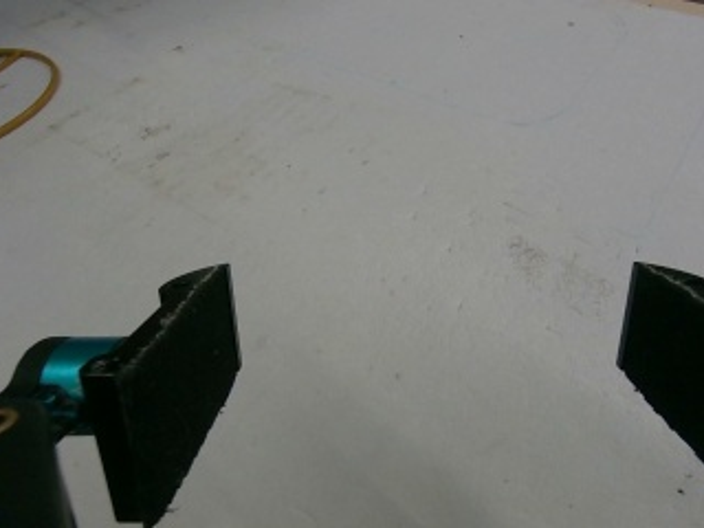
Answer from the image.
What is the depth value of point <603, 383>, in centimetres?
17.8
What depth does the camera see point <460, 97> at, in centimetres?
31.1
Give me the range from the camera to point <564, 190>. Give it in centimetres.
24.7
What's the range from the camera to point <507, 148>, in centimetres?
27.3
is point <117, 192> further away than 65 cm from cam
No.
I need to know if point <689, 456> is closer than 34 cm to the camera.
Yes.
